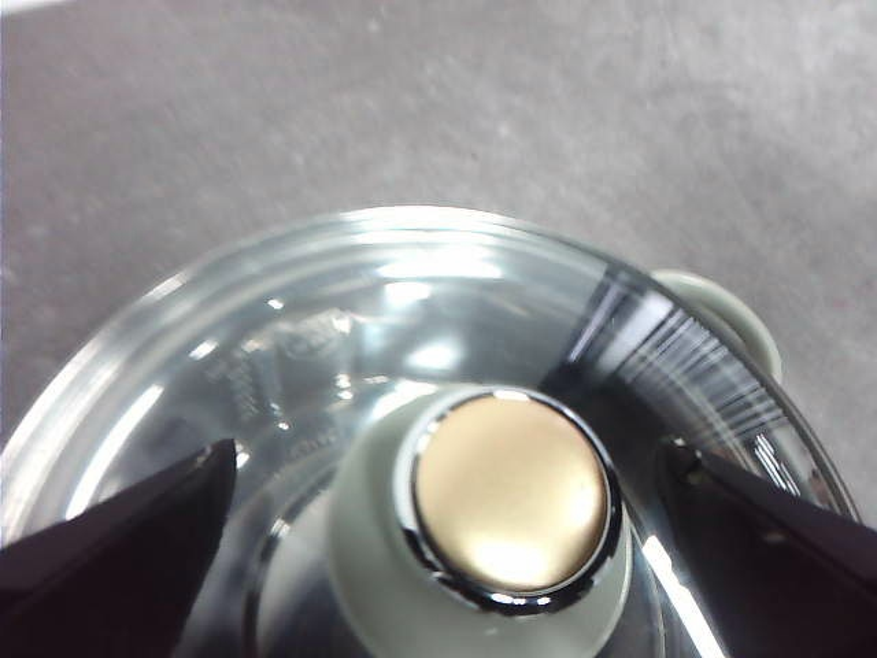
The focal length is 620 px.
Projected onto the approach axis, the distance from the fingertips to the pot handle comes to 132 mm.
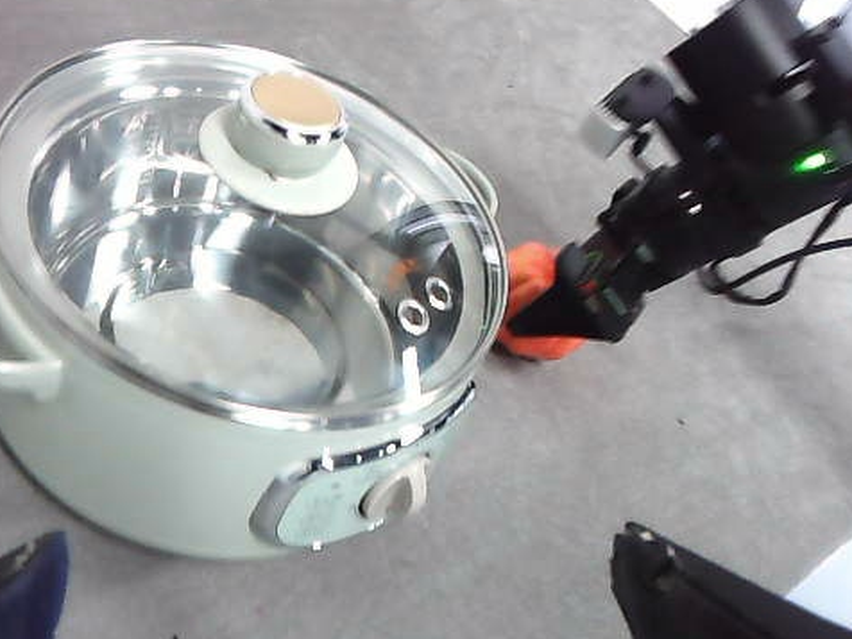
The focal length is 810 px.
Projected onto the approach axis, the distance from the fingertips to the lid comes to 346 mm.
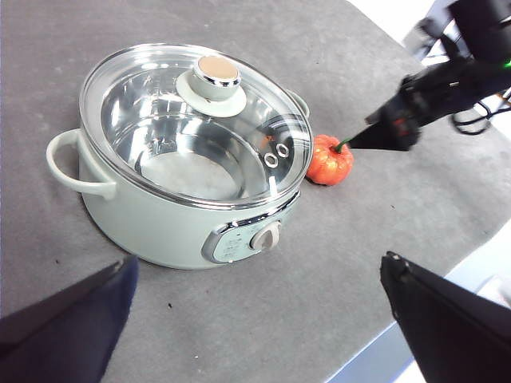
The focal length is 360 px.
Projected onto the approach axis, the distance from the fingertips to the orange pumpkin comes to 410 mm.
